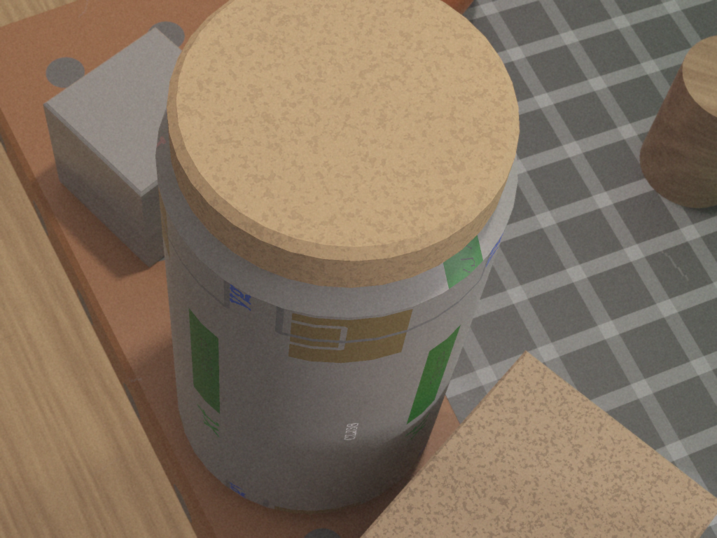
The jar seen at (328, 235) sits 24.9 cm from the camera.
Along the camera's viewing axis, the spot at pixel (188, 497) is 38.2 cm out.
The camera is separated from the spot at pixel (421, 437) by 36.1 cm.
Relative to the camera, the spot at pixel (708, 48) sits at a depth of 41.4 cm.
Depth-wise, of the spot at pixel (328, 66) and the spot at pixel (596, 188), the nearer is the spot at pixel (328, 66).
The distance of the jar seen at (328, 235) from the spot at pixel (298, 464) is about 10.6 cm.
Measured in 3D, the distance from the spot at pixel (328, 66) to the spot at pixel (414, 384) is 8.3 cm.
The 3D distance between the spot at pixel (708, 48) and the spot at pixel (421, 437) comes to 16.0 cm.
